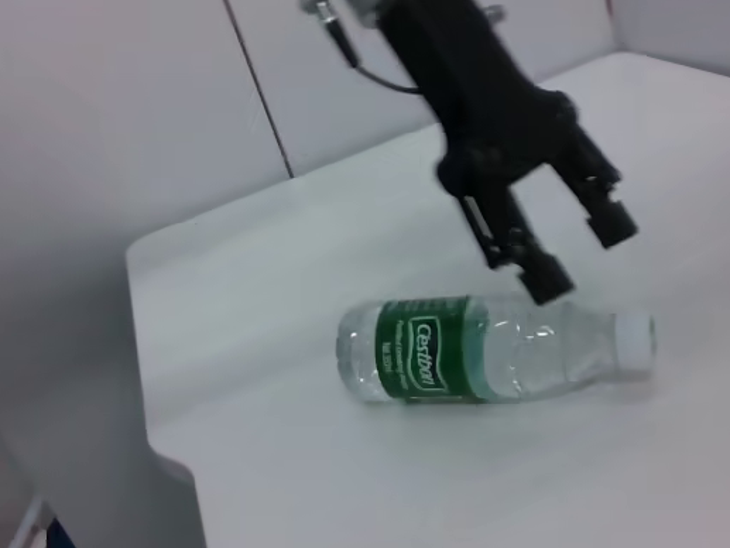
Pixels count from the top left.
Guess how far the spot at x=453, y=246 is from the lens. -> The spot at x=453, y=246 sits about 67.2cm away.
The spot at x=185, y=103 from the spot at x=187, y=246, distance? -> Looks like 14.5cm.
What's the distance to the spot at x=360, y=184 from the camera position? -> It's roughly 84.8cm from the lens.
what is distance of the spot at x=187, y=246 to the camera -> It's about 83.8cm away.
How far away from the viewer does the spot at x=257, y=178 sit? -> 91.8cm from the camera.
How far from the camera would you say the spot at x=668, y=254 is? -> The depth is 56.9cm.
